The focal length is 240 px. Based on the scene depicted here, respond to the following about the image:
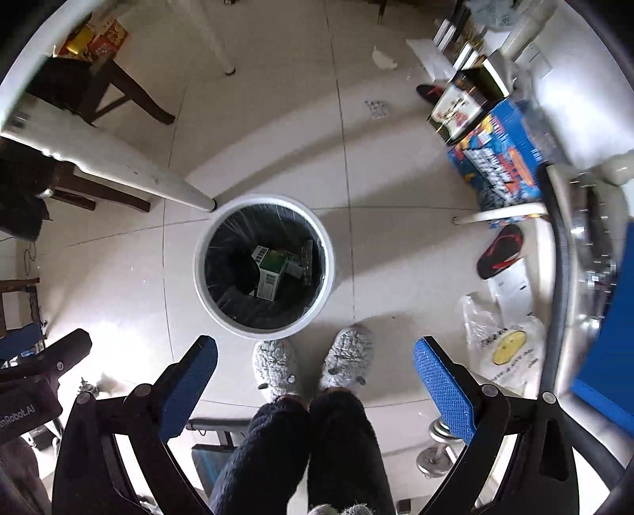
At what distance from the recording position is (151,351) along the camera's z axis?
68.9cm

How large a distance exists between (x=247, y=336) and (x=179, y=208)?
528mm

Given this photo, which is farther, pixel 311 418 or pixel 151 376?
pixel 151 376

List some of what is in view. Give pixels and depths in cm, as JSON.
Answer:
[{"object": "plastic bag", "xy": [503, 349], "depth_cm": 52.7}, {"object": "blue printed box", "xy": [503, 158], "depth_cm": 41.5}, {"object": "green-and-white carton", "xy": [272, 273], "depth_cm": 49.5}, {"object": "white table leg", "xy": [158, 182], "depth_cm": 38.4}]

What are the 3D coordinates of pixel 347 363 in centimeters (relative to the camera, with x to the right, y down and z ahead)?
(7.9, 23.6, 58.1)

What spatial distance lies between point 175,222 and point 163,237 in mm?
66

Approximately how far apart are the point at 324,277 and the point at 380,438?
633mm

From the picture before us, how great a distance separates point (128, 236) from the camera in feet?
2.272

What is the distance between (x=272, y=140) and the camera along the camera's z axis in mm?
661

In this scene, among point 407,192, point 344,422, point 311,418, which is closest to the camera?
point 344,422

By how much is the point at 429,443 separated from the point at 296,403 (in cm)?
54.0

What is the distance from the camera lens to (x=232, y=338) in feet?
2.200

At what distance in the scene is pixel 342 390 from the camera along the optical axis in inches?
22.11

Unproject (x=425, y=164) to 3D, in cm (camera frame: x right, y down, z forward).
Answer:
(33.2, -31.6, 63.7)

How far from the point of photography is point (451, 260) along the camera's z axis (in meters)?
0.635

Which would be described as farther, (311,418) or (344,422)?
(311,418)

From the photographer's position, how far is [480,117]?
16.40 inches

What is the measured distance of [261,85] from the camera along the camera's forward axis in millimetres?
662
